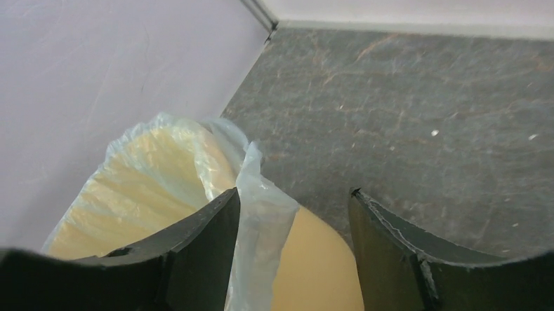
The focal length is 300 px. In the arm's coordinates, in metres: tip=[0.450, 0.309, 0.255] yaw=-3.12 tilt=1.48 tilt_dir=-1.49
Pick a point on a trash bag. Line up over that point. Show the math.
Trash bag: at (178, 160)
Spot straight below the gripper: (418, 279)
Error right in the picture ≈ -0.131 m
Error up in the picture ≈ 0.076 m
Picture right, in the arm's axes = (cos(yaw), sin(yaw)) = (cos(-3.12), sin(-3.12)) = (-1.000, -0.022)
Picture up, in the arm's axes = (-sin(yaw), cos(yaw)) = (0.022, -1.000)
Move = error right × picture right + error up × picture up = -0.131 × (-1.000, -0.022) + 0.076 × (0.022, -1.000) = (0.133, -0.073) m
Goal = tip + move = (0.450, 0.309) + (0.133, -0.073) = (0.583, 0.236) m
Distance to move = √(0.133² + (-0.073)²) = 0.152 m
Lined up already (within 0.02 m)? 0.152 ≥ 0.02, so no
